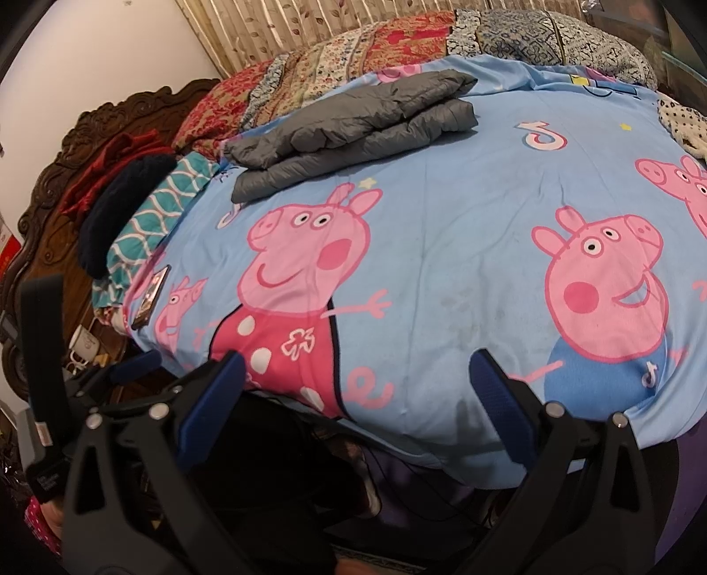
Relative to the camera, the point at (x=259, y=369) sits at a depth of 251 mm.
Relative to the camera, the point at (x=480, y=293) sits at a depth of 205 mm.
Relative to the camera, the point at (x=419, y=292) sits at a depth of 230 mm.
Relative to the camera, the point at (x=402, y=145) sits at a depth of 377 mm.
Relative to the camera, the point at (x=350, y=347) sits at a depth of 221 mm.
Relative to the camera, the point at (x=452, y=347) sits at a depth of 189 mm.
